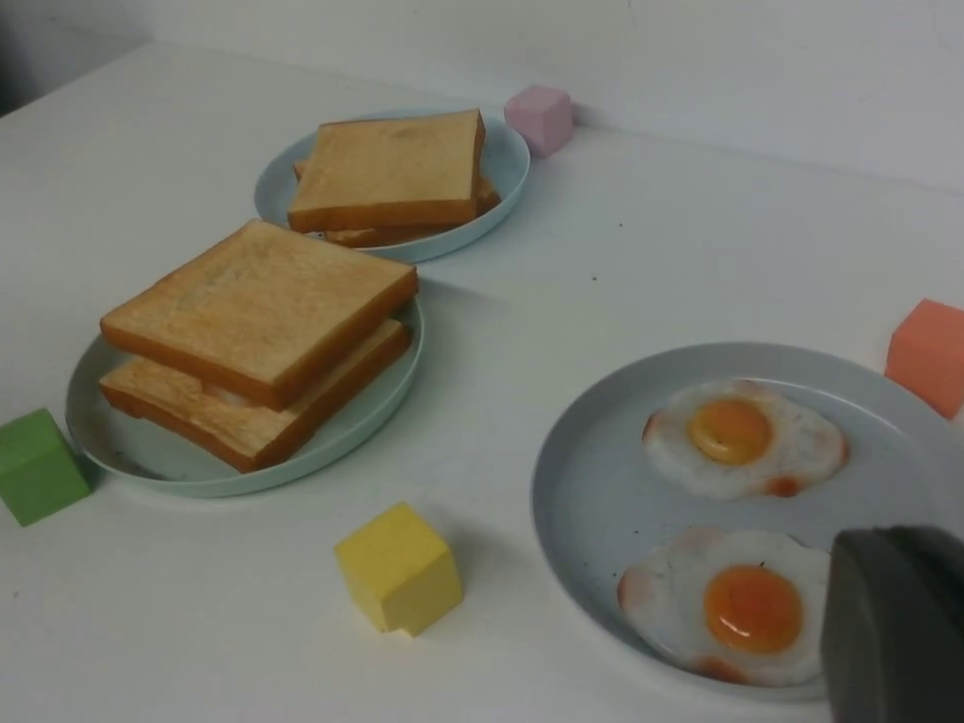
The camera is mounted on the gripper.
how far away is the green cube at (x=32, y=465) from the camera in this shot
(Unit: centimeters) About 42.2cm.
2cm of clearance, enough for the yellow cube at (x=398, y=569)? No
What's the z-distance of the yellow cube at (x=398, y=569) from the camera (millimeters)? 352mm, roughly.
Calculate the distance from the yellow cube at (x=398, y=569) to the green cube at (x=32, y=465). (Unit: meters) I'd say 0.194m.
